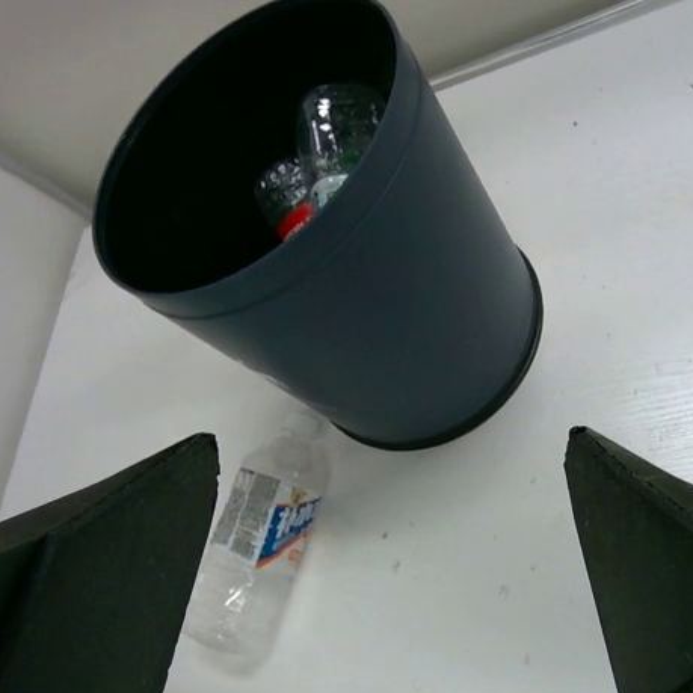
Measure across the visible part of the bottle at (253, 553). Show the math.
Physical size ≈ 20.3 cm
Edge pixels: (221, 651), (301, 412)
Size in pixels = √((301 − 221)² + (651 − 412)²) = 252 px
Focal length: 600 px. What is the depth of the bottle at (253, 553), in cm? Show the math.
Depth = focal length × physical size ÷ size in pixels = 600 × 20.3 ÷ 252 = 48.3 cm
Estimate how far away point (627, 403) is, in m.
0.444
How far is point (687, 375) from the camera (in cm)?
43.4
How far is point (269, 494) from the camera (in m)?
0.476
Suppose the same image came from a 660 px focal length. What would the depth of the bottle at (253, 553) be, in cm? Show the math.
Depth = focal length × physical size ÷ size in pixels = 660 × 20.3 ÷ 252 = 53.2 cm
